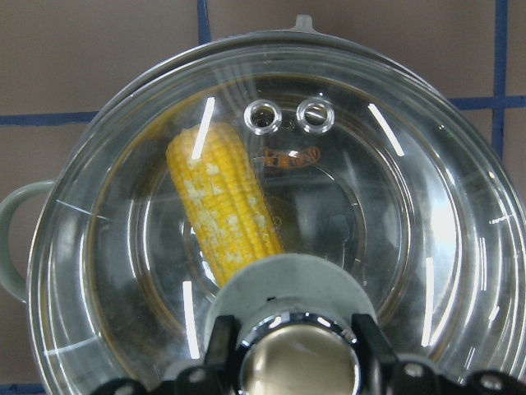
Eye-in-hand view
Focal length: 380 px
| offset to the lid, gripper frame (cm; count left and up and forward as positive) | [-2, +8, +10] |
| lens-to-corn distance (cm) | 22 |
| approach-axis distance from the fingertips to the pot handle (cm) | 5 |
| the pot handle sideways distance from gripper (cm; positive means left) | +15 |
